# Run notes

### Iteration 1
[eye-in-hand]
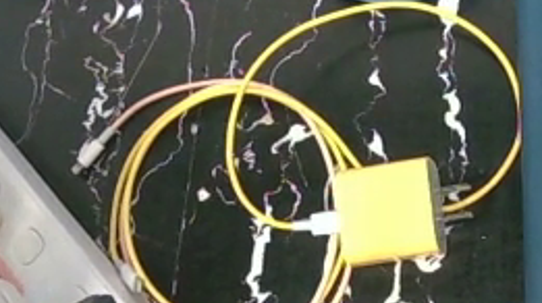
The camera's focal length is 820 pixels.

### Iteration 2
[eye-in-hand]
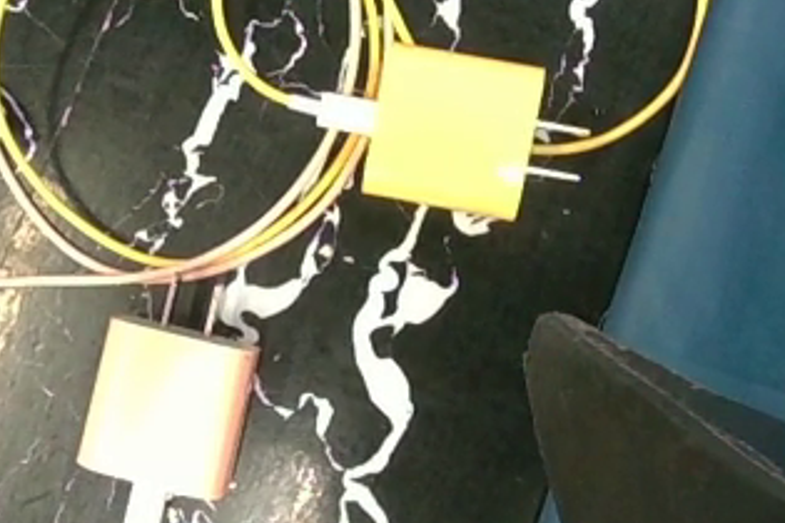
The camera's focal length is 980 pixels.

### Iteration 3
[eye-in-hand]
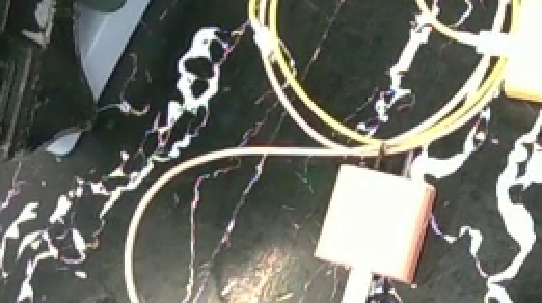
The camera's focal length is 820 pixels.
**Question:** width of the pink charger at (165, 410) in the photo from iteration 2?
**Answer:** It measures about 4.2 centimeters.

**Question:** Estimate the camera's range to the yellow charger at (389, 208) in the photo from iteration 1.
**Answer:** Estimated at 34.9 centimeters.

